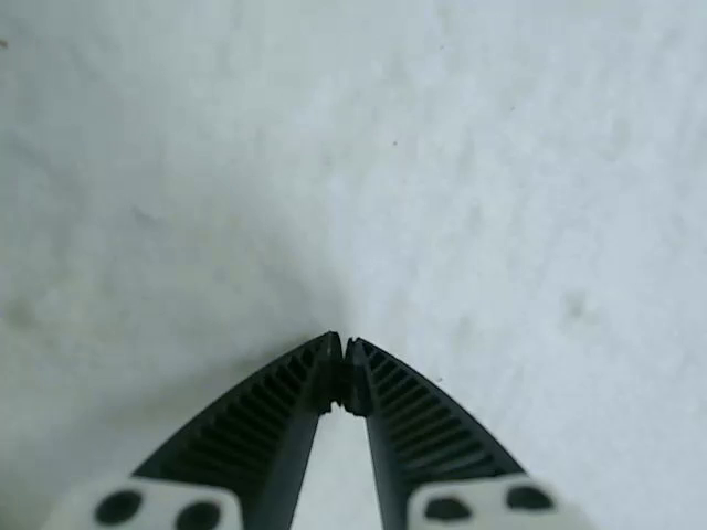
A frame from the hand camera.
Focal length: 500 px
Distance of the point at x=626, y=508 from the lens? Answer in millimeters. 159
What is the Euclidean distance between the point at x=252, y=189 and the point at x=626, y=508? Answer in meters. 0.152
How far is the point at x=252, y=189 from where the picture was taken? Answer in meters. 0.123
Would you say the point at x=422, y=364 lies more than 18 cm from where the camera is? No
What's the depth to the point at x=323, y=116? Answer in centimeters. 12.5
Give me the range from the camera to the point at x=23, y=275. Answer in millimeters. 114
